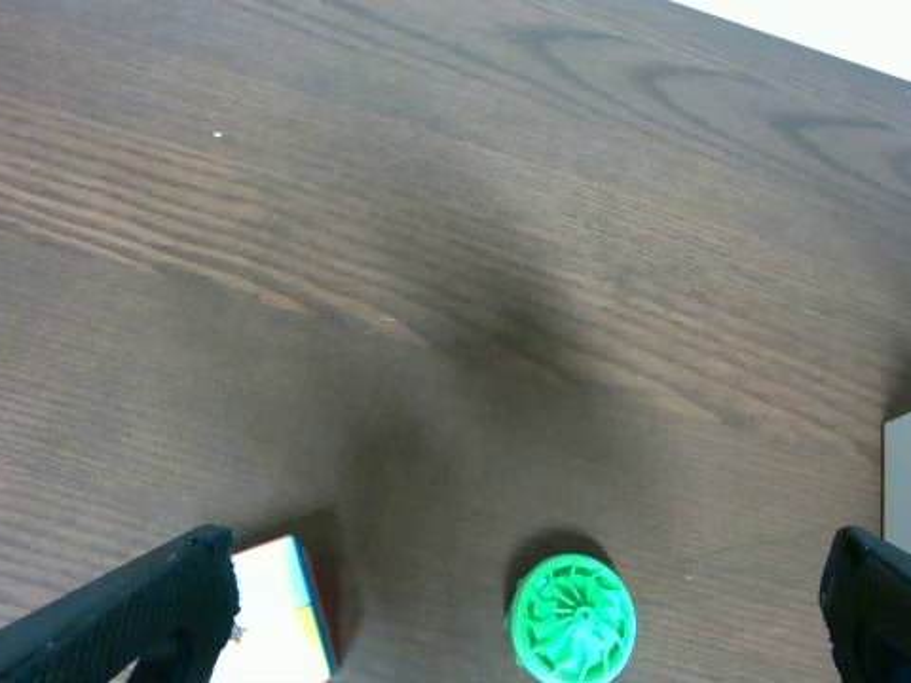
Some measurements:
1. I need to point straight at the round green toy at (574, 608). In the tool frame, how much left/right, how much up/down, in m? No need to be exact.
To line the gripper up with the round green toy at (574, 608) in its own frame, it should move 0.02 m right and 0.14 m down.
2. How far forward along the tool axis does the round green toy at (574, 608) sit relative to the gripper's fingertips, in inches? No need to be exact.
Only counting the approach direction, the round green toy at (574, 608) is forward of the fingertip plane by 4 in.
